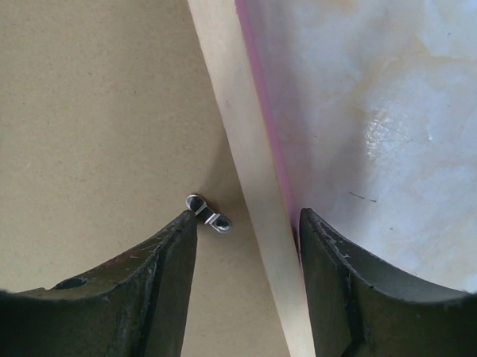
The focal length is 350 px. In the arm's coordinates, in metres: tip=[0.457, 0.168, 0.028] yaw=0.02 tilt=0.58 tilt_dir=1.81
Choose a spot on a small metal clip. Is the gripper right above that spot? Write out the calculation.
Small metal clip: at (208, 217)
Spot straight below the gripper: (249, 211)
Gap right in the image ≈ -0.019 m
Gap up in the image ≈ -0.004 m
Image right, in the arm's axes = (cos(yaw), sin(yaw)) = (cos(0.02), sin(0.02)) = (1.000, 0.020)
Image up, in the arm's axes = (-sin(yaw), cos(yaw)) = (-0.020, 1.000)
Move = gap right * image right + gap up * image up = -0.019 * (1.000, 0.020) + (-0.004) * (-0.020, 1.000) = (-0.019, -0.004) m
Goal = tip + move = (0.457, 0.168) + (-0.019, -0.004) = (0.438, 0.164) m
Length of the move = sqrt((-0.019)^2 + (-0.004)^2) = 0.019 m
Lined up (within 0.02 m)? 0.019 < 0.02, so yes
